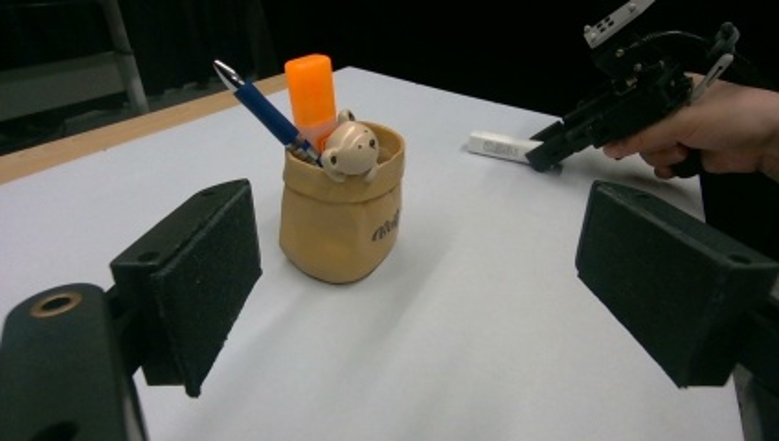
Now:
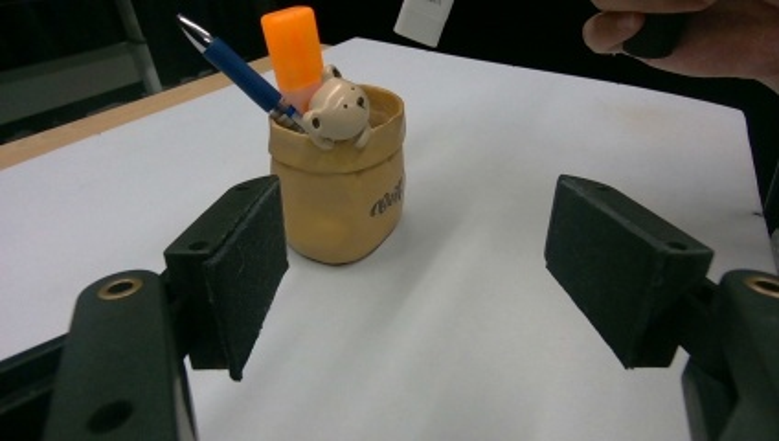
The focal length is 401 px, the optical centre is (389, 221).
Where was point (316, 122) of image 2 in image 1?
[334, 159]
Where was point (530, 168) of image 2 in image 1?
[511, 200]
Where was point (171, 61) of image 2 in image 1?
[156, 72]
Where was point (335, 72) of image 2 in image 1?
[350, 115]
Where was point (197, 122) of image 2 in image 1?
[200, 142]
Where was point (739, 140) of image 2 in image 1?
[692, 181]
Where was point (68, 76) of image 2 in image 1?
[50, 82]
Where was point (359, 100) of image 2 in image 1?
[371, 141]
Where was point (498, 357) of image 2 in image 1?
[484, 369]
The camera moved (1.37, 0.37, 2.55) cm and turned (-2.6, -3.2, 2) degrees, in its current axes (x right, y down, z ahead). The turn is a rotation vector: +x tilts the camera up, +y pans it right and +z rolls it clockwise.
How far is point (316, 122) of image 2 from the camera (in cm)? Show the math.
In image 1: (334, 159)
Lens distortion: small
With the camera's turn undone = (334, 159) rotated by (2.6, 3.2, -2) degrees = (354, 142)
Parallax in x = 354 - 316 = 38 px
Pixels from centre = 354 - 389 = -35 px
Depth = (focal length * move right - pixels from centre * move ahead) / parallax = (401 * 1.37 - (-35) * 2.55) / 38 = (549.37 - (-89.25)) / 38 = 638.62 / 38 = 16.8 cm
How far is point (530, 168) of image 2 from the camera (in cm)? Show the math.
In image 1: (511, 200)
Lens distortion: small
With the camera's turn undone = (511, 200) rotated by (2.6, 3.2, -2) degrees = (535, 176)
Parallax in y = 176 - 168 = 8 px, too small to triangulate
Estimated depth ≈ 31.9 cm
